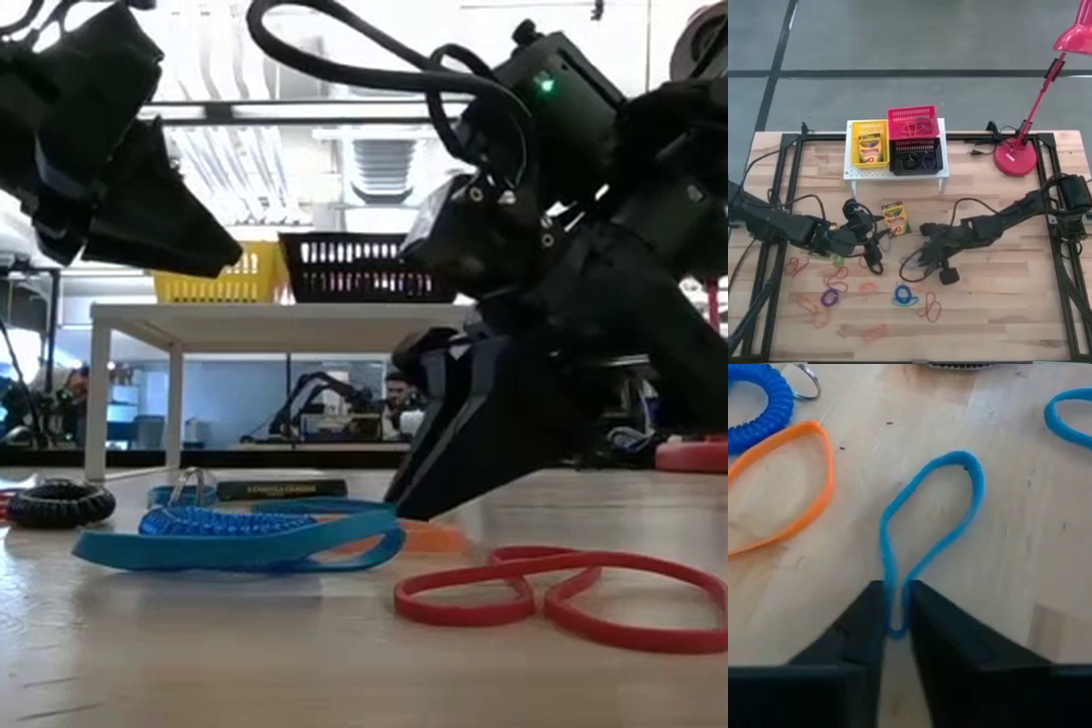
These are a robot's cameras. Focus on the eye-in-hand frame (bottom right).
How far does point (976, 509) lie from the point of view of this shot? Tell me briefly.
Looks like 0.120 m.
How far does point (1037, 590) lie from the point of view of this shot? Tell me briefly.
Roughly 0.115 m from the viewpoint.
What distance separates point (913, 384) from the camera? Tell me briefly.
Close to 0.143 m.
Is the camera more than 0.04 m away from point (836, 582)? Return a boolean.
True
Do you think point (810, 595) or point (856, 617) is closer to the camera? Answer in a sentence.
The nearer one is point (856, 617).
How far does point (935, 643) lie from the point of view of this shot? Tell me briefly.
Maybe 0.079 m.
What's the as-the-crow-flies distance from point (913, 384) to point (935, 643)? Tell me briefly.
Straight line: 0.113 m.
